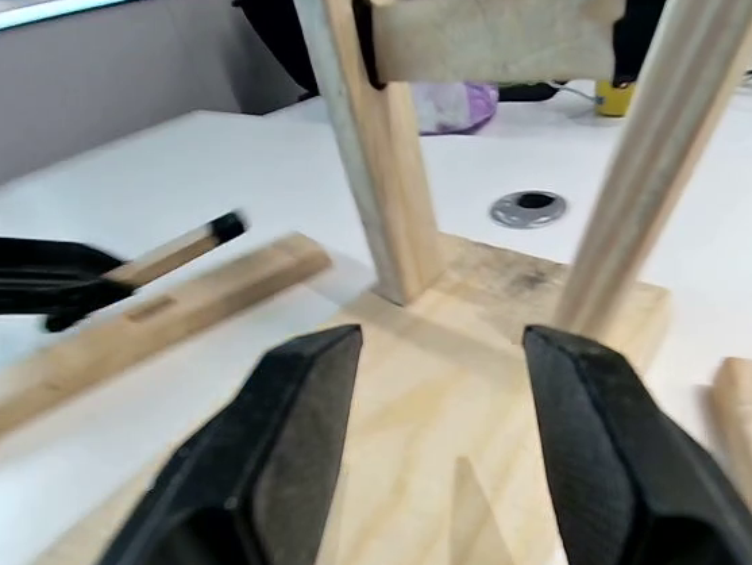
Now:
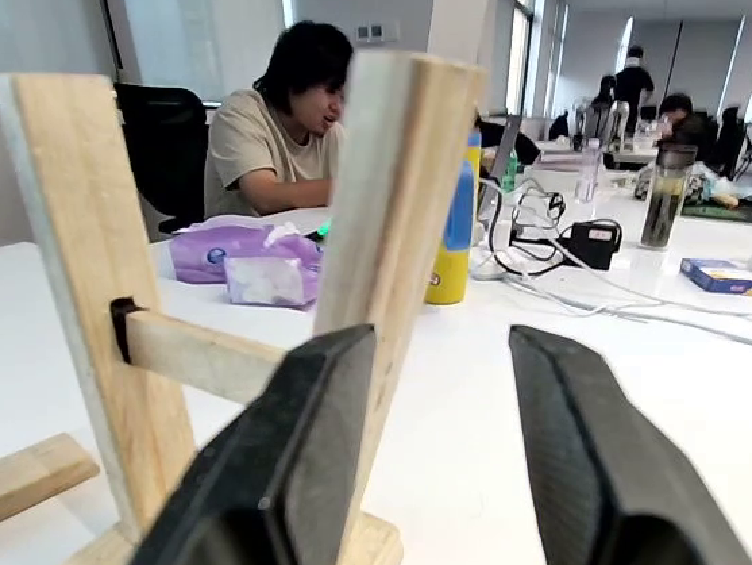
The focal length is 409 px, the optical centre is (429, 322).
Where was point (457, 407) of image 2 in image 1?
[689, 203]
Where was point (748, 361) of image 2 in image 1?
out of view
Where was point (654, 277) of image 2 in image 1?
out of view
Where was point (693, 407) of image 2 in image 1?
out of view
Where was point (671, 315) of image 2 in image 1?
out of view
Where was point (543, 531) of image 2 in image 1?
on the gripper
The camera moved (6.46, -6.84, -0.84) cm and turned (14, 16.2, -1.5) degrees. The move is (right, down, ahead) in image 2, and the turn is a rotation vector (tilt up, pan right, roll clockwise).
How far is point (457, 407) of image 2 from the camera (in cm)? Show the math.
Same point in image 1: (689, 203)
Lens distortion: small
Corrected for the turn = (689, 203) rotated by (-14, -16.2, 1.5) degrees = (543, 319)
Shift in y = 319 - 407 = -88 px
Pixels from centre = 319 - 322 = -3 px
Depth = (focal length * move down - pixels from centre * move ahead) / shift = (409 * (-6.84) - (-3) * (-0.84)) / (-88) = (-2797.56 - 2.52) / (-88) = -2800.08 / (-88) = 31.8 cm
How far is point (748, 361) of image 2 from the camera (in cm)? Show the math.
Same point in image 1: out of view, so can't triangulate
Estimated depth ~ 39.3 cm
